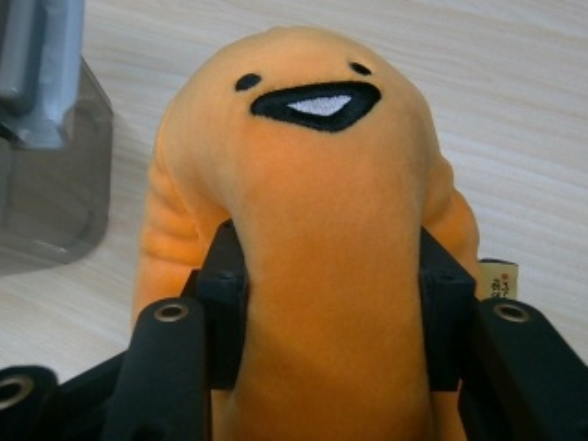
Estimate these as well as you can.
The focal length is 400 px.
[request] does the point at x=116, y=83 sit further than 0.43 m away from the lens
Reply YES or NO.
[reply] NO
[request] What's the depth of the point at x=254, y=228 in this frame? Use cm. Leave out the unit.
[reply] 7.3
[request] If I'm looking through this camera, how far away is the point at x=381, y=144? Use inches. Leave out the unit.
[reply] 3.0
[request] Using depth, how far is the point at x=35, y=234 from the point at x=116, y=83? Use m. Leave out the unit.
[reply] 0.135
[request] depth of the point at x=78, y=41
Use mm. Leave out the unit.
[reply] 154
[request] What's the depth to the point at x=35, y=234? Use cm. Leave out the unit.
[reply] 20.3
